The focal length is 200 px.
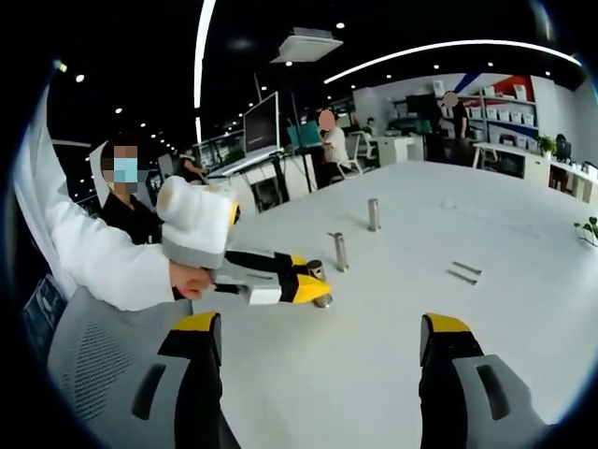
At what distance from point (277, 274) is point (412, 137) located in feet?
13.499

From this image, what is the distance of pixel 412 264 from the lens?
0.277m

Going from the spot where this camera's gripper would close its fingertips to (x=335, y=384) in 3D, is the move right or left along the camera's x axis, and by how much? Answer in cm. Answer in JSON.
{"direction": "right", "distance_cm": 1.9}

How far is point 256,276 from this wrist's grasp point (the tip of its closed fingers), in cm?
8.1

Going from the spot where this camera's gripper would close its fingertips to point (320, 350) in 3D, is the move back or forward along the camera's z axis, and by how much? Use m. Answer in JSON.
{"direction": "forward", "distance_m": 0.060}

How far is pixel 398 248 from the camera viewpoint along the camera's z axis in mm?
322

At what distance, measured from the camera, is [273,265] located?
8.62 inches

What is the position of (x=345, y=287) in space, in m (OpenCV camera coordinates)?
(0.048, 0.083, 0.268)

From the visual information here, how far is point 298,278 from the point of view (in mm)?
204

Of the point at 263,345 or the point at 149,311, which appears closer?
the point at 263,345

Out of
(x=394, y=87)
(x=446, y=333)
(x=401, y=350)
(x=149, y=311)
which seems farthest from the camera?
(x=394, y=87)

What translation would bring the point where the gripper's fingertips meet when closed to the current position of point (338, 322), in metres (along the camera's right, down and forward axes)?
(0.029, 0.050, 0.092)

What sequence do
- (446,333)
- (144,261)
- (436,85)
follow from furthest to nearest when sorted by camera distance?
1. (436,85)
2. (144,261)
3. (446,333)

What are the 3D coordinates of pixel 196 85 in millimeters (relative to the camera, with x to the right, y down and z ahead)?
(-2315, -2894, 2713)

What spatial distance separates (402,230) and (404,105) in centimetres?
586.2

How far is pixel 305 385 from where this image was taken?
149 mm

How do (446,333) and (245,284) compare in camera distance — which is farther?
(245,284)

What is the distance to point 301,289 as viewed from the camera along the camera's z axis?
0.197 m

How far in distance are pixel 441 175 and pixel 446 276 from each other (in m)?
0.630

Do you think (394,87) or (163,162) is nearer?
(163,162)

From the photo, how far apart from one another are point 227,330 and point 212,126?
5.267 meters

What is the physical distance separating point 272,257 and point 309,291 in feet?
0.200

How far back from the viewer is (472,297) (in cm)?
18.2

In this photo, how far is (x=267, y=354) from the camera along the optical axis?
0.189 meters

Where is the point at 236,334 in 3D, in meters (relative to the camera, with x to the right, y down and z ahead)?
(-0.097, 0.138, 0.220)

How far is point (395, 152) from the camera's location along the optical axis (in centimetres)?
312.3

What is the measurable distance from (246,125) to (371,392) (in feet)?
3.631
